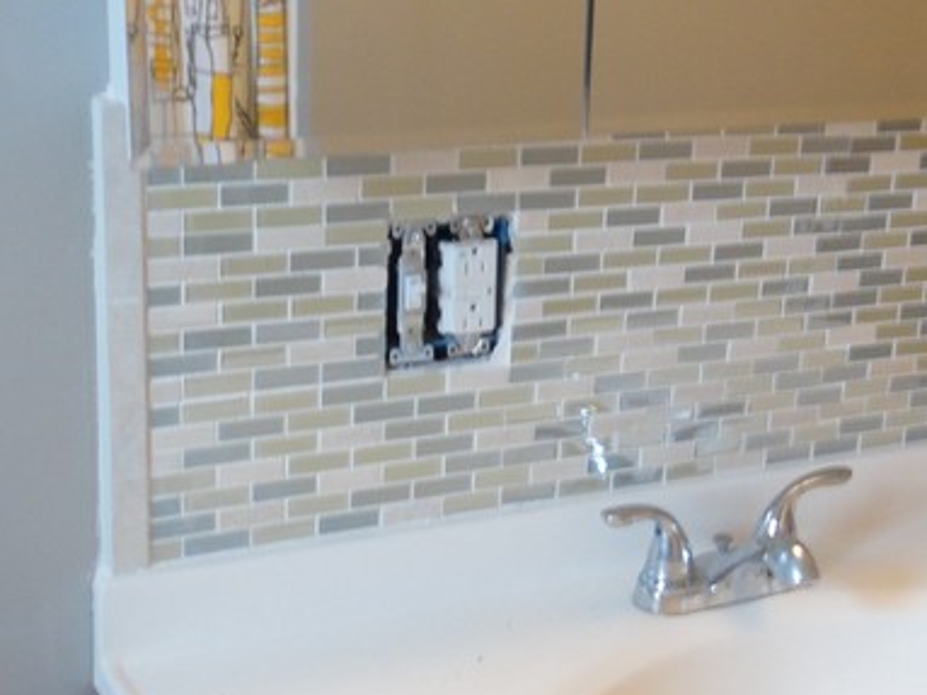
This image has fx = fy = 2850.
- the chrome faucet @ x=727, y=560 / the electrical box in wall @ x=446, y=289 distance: 0.32 m.
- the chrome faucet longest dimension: 0.18 m.
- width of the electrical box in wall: 0.09 m.
